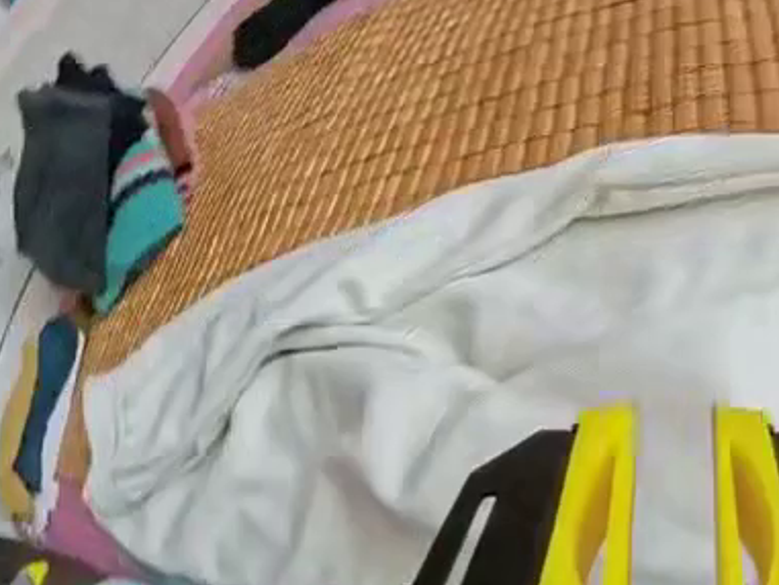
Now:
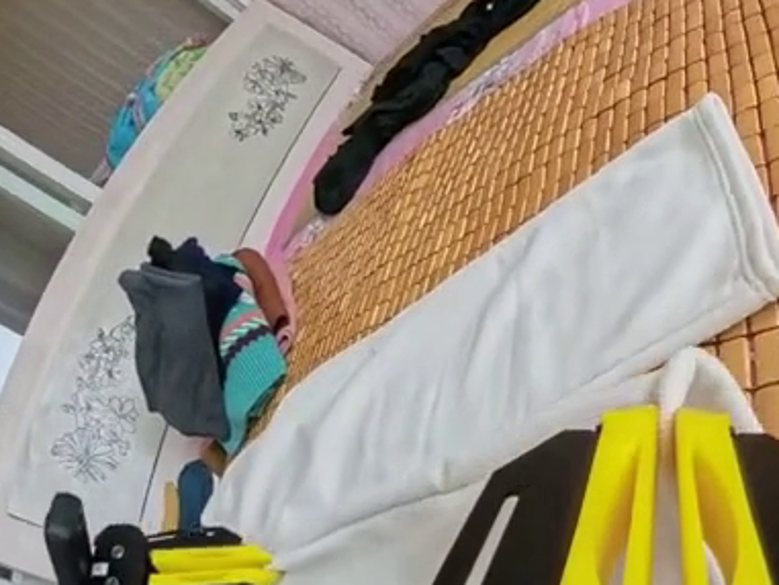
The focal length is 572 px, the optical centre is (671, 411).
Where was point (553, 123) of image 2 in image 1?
[555, 4]
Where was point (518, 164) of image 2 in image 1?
[510, 36]
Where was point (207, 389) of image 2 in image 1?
[90, 232]
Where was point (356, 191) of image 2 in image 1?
[288, 44]
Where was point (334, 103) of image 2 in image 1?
out of view
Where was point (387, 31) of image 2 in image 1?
out of view
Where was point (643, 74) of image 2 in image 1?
out of view
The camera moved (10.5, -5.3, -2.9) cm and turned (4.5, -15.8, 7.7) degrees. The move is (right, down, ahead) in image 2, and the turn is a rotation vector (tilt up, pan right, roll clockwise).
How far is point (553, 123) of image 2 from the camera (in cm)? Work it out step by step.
In image 1: (555, 4)
Lens distortion: too large to triangulate
Depth ≈ 60.0 cm
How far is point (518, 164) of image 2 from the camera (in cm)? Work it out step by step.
In image 1: (510, 36)
Lens distortion: too large to triangulate
Depth ≈ 60.7 cm
